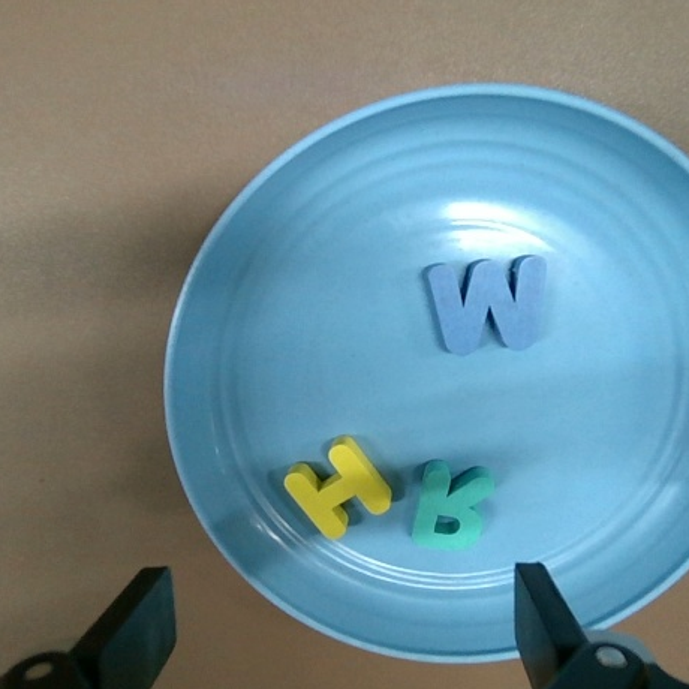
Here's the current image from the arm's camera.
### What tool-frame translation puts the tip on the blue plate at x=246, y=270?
It needs 3.3 centimeters to the left, 8.6 centimeters up and 3.1 centimeters forward.

